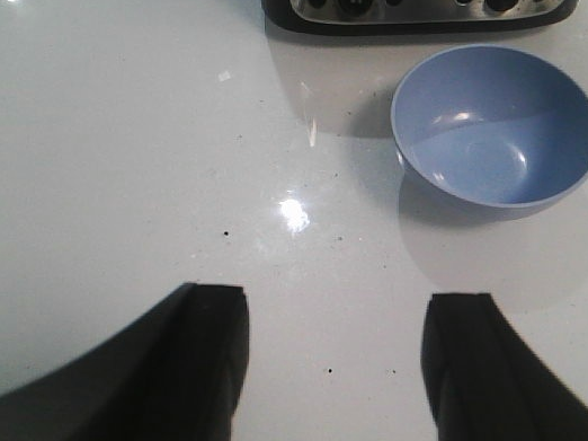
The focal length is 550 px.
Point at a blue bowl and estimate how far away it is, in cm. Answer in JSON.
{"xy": [495, 128], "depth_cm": 41.7}
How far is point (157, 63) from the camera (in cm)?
46.3
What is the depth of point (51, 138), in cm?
42.2
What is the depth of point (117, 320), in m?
0.35
